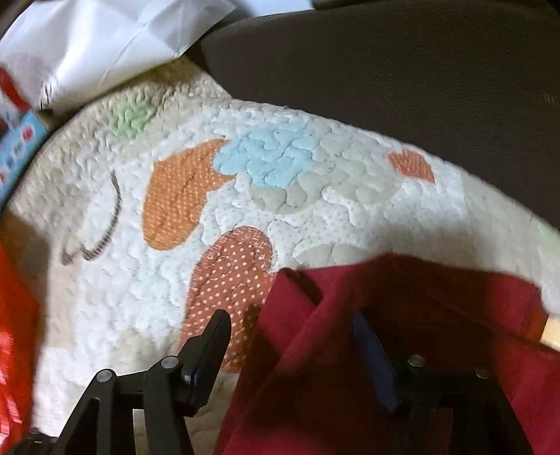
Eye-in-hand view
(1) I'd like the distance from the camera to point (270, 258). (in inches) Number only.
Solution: 5.6
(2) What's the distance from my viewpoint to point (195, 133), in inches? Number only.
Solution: 9.0
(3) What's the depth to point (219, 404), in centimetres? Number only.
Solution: 10.8
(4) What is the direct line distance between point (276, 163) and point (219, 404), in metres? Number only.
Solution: 0.171
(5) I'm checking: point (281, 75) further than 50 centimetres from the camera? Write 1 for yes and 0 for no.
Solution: 0
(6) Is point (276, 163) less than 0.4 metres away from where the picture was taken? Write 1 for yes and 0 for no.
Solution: 1
